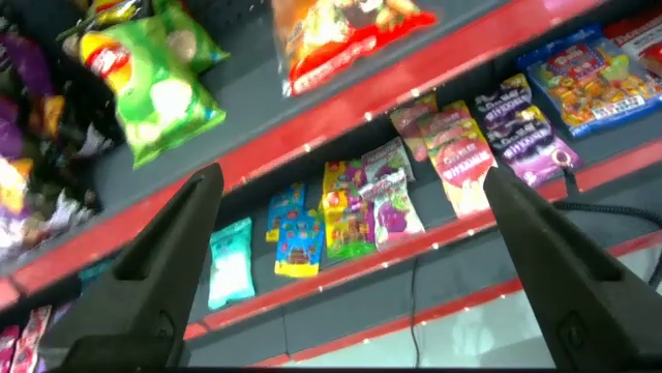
estimated 3D distance, the point at [342, 294] to the point at [18, 171] ... 87 cm
farther from lens, the point at [350, 317] or the point at [229, 97] ... the point at [350, 317]
sensor-to-point at [618, 206] distance ... 89 cm
